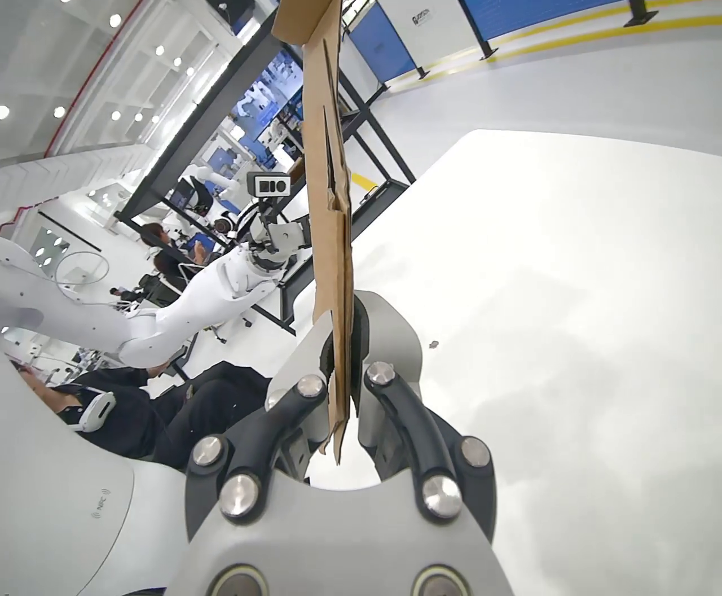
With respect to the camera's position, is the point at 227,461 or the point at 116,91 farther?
the point at 116,91

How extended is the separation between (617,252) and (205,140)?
45.75 inches

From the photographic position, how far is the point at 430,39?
2.68 m

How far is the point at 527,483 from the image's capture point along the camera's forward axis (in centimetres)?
21.3

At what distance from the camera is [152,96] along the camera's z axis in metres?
4.14

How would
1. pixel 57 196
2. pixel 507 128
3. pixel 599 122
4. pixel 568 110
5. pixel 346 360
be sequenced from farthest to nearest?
pixel 57 196 → pixel 507 128 → pixel 568 110 → pixel 599 122 → pixel 346 360

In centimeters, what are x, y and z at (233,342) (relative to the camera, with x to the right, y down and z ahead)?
(-108.1, 44.3, 247.5)

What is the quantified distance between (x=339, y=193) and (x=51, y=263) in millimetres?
5377

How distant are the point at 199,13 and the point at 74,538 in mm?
5853

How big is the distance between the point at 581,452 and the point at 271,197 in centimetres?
47.9

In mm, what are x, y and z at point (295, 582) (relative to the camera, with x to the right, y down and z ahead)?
(-10, 50, 46)

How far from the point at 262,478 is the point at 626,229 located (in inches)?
15.04

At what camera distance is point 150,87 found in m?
4.07

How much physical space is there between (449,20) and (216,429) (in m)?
3.55

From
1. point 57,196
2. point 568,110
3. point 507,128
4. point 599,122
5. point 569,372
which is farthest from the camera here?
point 57,196

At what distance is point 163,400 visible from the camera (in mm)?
1001

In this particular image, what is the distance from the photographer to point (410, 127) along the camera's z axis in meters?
2.59

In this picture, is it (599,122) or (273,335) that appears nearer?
(599,122)

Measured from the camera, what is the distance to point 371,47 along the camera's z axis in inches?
137.89

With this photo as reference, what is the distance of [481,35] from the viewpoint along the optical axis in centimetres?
213.1

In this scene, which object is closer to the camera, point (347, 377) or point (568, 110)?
point (347, 377)

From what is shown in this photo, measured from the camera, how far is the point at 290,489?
0.198 feet

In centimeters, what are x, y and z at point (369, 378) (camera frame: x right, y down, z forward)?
(0.5, 2.6, 8.2)
